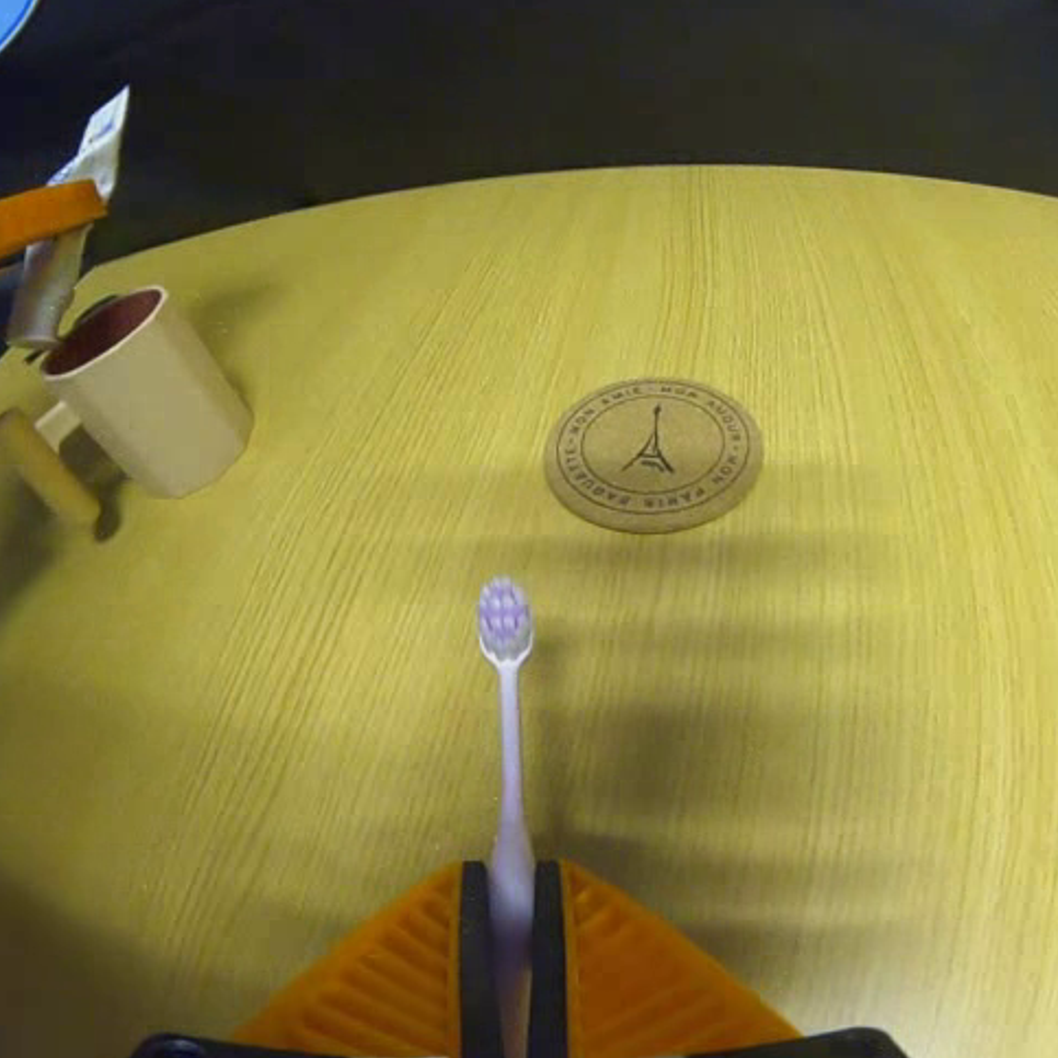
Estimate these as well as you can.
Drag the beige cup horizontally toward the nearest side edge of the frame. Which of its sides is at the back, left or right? right
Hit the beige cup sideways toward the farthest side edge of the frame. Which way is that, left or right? right
